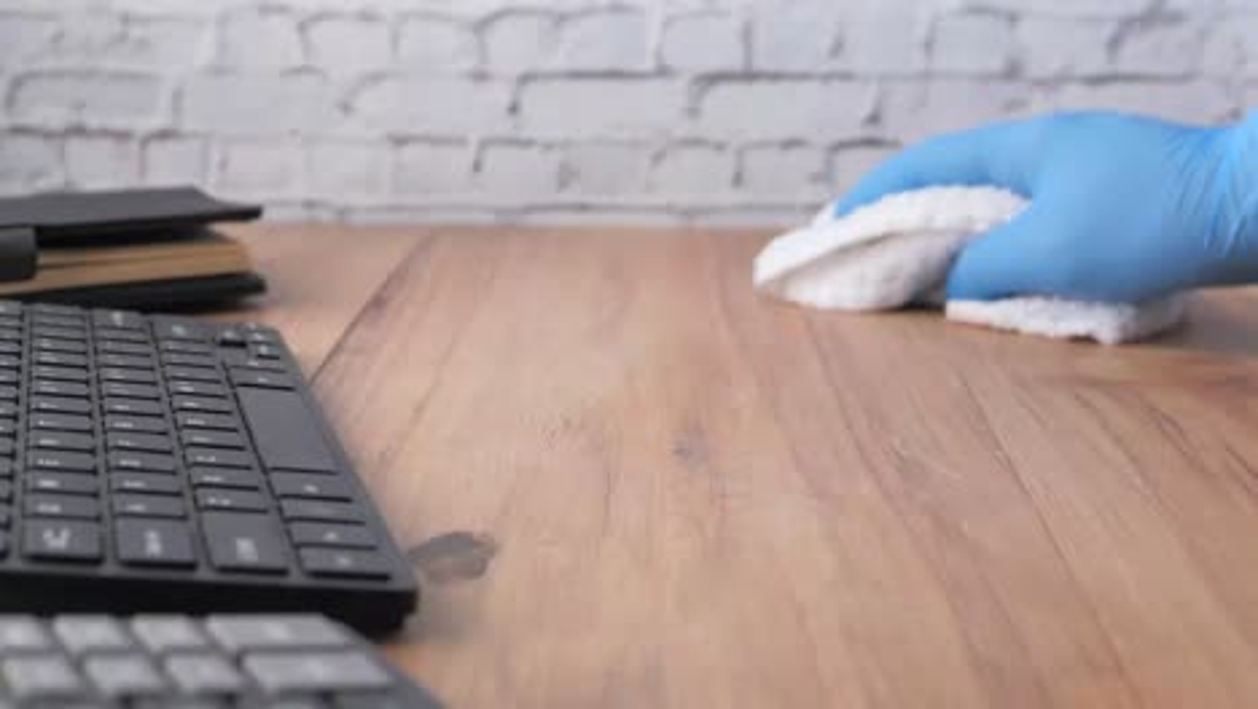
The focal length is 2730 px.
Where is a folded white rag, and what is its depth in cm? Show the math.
Pixel: (923, 264)
Edge pixels: (772, 243), (1181, 312)
Apparent size = sqrt((1181 - 772)^2 + (312 - 243)^2) = 415 px
True size ≈ 18.0 cm
Distance = focal length * true size / apparent size = 2730 * 18.0 / 415 = 118.4 cm
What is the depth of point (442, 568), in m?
0.841
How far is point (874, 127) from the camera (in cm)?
146.6
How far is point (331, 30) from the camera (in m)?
1.454
